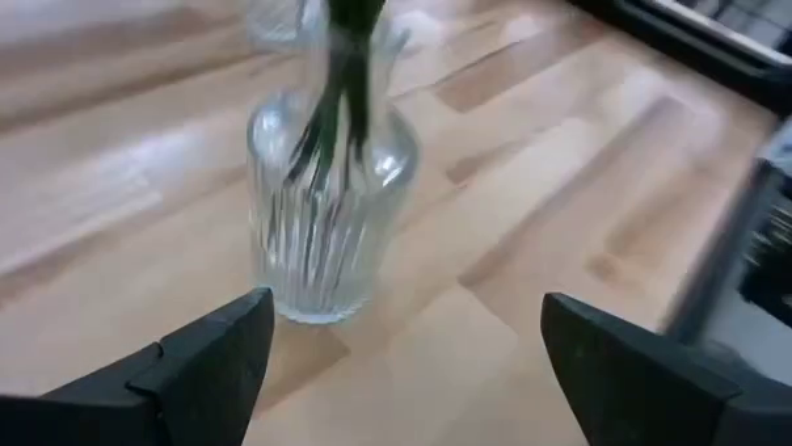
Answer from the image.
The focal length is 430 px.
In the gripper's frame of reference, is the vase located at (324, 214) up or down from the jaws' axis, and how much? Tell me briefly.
1.3 cm up in the tool frame.
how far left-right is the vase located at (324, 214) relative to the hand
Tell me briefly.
2.8 cm to the left or so.
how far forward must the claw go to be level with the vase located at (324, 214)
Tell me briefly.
Looks like 4.4 cm.
